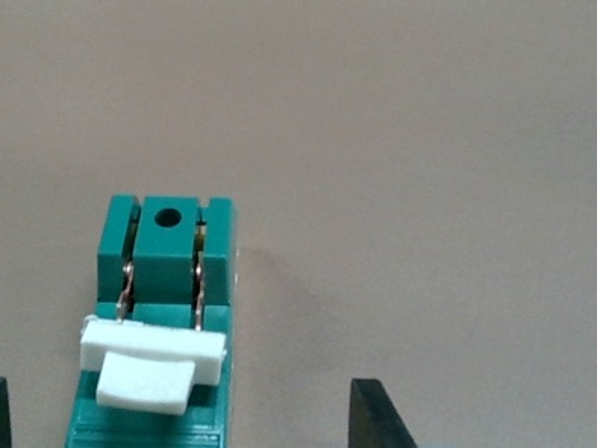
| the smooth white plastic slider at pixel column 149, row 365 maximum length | 3.7 cm |
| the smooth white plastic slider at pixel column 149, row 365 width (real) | 2.3 cm |
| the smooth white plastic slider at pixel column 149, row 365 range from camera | 15.2 cm |
